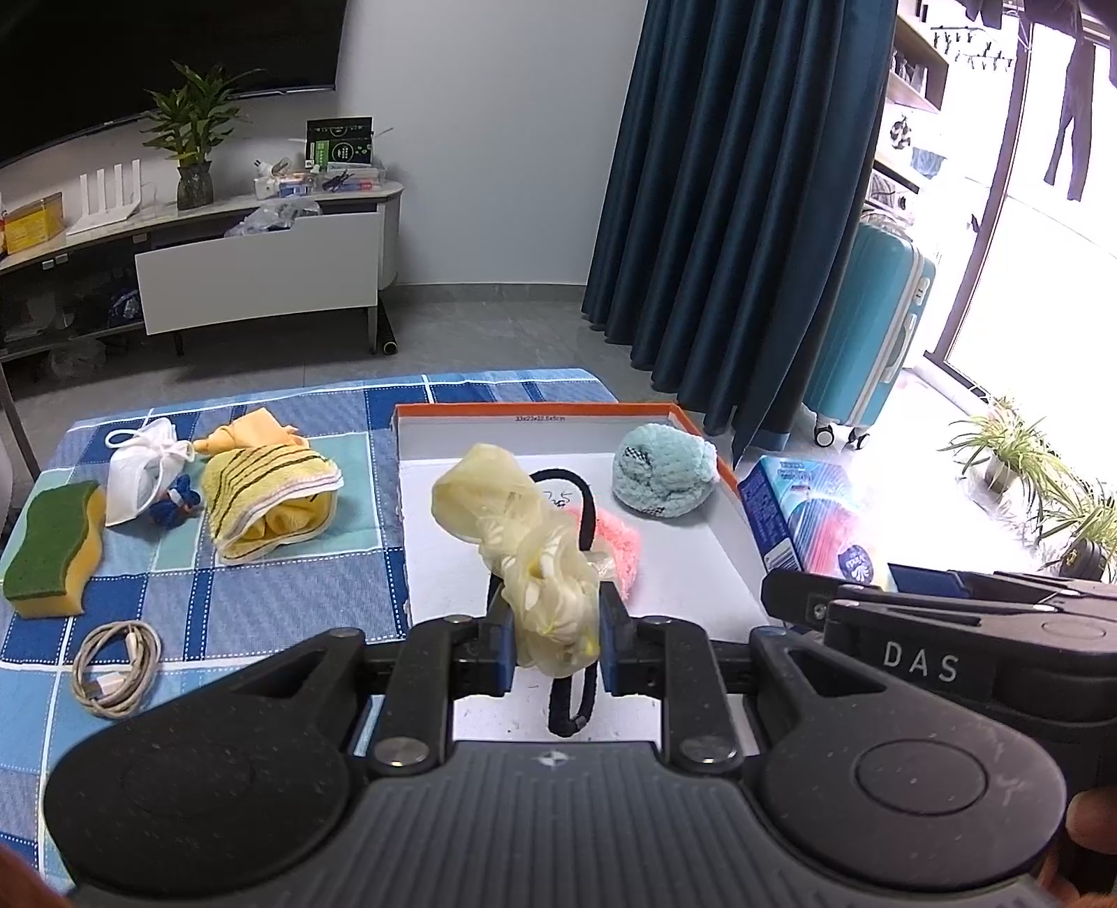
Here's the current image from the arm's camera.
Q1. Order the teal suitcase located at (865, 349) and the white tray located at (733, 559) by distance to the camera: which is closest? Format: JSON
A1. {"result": "white tray"}

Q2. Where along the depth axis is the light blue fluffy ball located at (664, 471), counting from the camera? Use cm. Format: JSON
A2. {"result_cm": 34.1}

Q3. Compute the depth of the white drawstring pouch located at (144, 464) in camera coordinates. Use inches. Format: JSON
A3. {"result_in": 10.1}

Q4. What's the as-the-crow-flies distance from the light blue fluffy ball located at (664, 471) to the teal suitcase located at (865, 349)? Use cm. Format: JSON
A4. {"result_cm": 108.0}

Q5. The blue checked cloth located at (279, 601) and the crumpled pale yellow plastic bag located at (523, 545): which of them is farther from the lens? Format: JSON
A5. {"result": "blue checked cloth"}

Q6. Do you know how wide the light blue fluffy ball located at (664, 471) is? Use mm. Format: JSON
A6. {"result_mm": 71}

